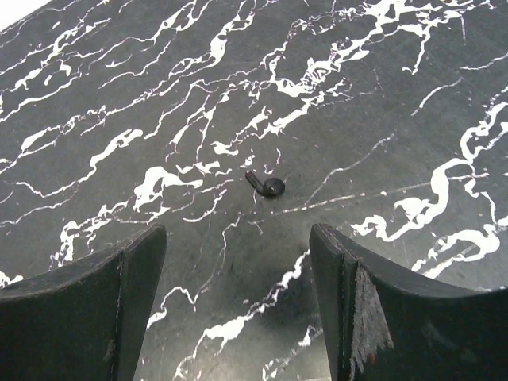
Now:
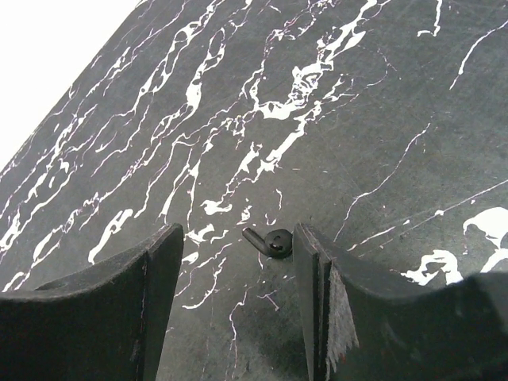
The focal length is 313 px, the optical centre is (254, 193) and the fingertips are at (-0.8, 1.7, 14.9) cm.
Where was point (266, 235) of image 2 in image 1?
[266, 180]
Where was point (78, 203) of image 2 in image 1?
[80, 110]
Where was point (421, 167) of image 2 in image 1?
[380, 161]
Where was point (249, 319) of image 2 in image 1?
[238, 237]
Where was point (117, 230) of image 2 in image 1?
[125, 145]
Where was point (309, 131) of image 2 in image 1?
[311, 112]
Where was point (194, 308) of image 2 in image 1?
[193, 221]
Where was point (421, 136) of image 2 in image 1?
[386, 141]
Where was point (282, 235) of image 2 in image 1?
[278, 182]
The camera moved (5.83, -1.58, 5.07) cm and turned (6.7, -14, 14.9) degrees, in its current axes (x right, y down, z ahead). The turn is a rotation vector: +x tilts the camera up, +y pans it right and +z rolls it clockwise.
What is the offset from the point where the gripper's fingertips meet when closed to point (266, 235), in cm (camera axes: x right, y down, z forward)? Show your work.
Same point in image 1: (266, 180)
Lens distortion: small
Corrected for the turn = (266, 180) rotated by (-6.7, 14, -14.9) degrees = (345, 204)
Disparity in x = 345 − 266 = 79 px
Pixels from centre = 345 − 254 = 91 px
Depth = (focal length × move right − pixels from centre × move ahead) / disparity = (313 × 5.83 − 91 × 5.07) / 79 = (1824.79 − 461.37) / 79 = 1363.42 / 79 = 17.3 cm
Right of the camera = (x − centre x) × depth / focal length = (266 − 254) × 17.3 / 313 = 0.7 cm
Down from the camera = (y − centre y) × depth / focal length = (235 − 193) × 17.3 / 313 = 2.3 cm
Offset = (right, down, depth) − fingertips = (0.7, 2.3, 17.3) − (-0.8, 1.7, 14.9) = (1.5, 0.6, 2.4) cm
Would closing now pinch that exact spot? no
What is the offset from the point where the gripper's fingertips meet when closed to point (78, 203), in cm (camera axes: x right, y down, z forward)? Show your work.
Same point in image 1: (80, 110)
Lens distortion: small
Corrected for the turn = (80, 110) rotated by (-6.7, 14, -14.9) degrees = (162, 187)
Disparity in x = 162 − 78 = 84 px
Pixels from centre = 162 − 254 = -92 px
Depth = (focal length × move right − pixels from centre × move ahead) / disparity = (313 × 5.83 − (-92) × 5.07) / 84 = (1824.79 − (-466.44)) / 84 = 2291.23 / 84 = 27.3 cm
Right of the camera ≈ -15.5 cm
Down from the camera ≈ 0.9 cm
Offset = (right, down, depth) − fingertips = (-15.5, 0.9, 27.3) − (-0.8, 1.7, 14.9) = (-14.7, -0.8, 12.4) cm
Would closing now pinch that exact spot? no
